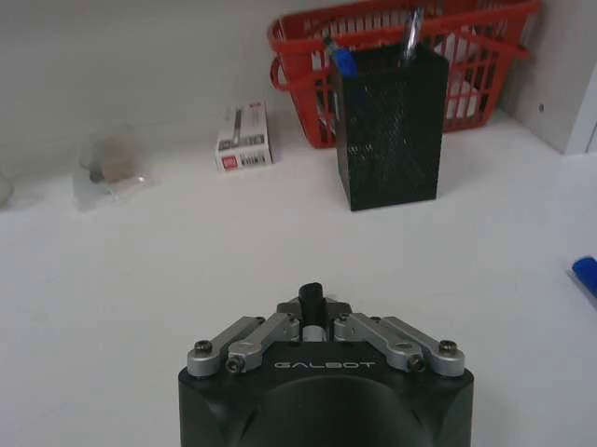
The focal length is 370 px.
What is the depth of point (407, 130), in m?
0.263
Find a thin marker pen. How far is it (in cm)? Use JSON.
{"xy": [312, 300], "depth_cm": 19.6}
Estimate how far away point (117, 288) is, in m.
0.273
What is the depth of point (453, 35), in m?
0.313
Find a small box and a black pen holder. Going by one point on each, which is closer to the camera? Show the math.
Small box: at (244, 137), depth: about 40.2 cm
Black pen holder: at (390, 125), depth: about 25.9 cm
Compare the depths: 25.9 < 40.2
Closer: black pen holder
